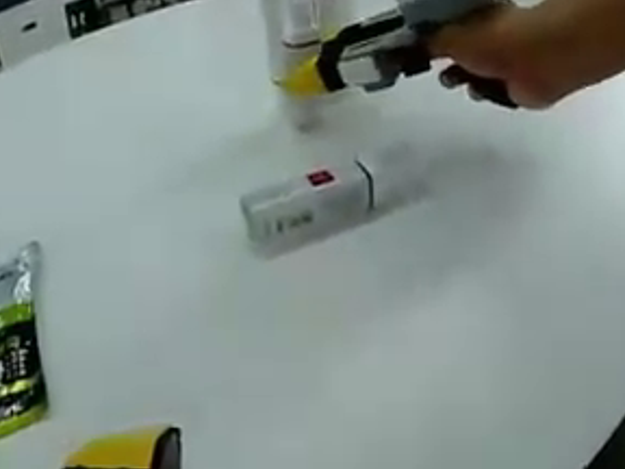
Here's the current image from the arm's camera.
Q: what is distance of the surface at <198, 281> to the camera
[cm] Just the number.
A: 27.4
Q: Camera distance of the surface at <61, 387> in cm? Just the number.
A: 22.0
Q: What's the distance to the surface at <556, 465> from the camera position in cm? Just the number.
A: 15.8
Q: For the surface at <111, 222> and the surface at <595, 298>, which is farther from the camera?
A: surface at <111, 222>
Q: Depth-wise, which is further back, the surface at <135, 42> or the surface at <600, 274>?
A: surface at <135, 42>
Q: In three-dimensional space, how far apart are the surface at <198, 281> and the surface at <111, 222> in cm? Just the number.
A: 10.9
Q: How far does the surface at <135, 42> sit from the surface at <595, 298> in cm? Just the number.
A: 83.8
